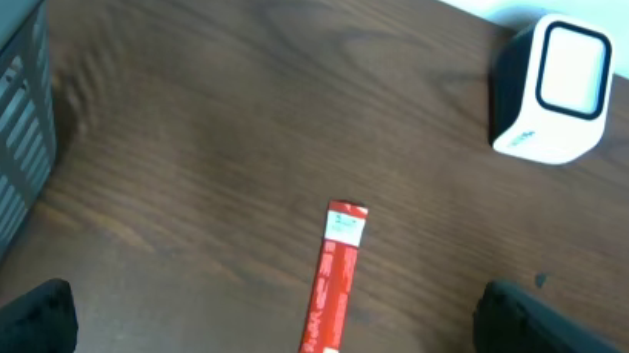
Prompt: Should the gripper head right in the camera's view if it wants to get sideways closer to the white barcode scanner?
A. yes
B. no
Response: A

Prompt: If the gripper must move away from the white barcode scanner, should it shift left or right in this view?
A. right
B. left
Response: B

